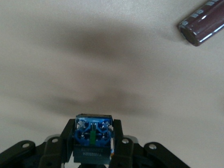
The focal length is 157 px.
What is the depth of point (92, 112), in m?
0.210
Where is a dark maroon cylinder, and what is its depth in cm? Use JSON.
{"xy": [207, 17], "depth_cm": 14.3}
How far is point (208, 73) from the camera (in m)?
0.184
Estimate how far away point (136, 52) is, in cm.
18.1
